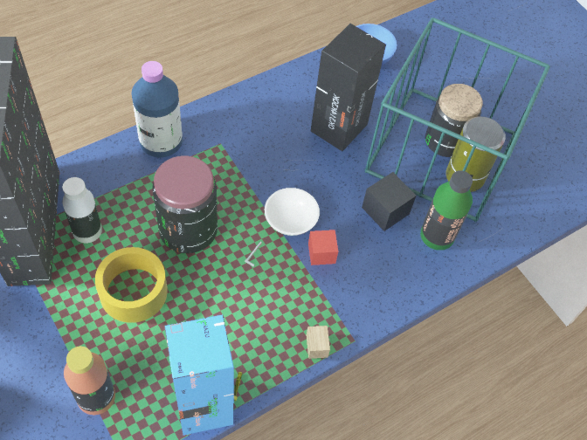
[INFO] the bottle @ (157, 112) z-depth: 3.9ft.
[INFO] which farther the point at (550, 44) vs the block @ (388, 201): The point at (550, 44).
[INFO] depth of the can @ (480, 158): 4.0ft.
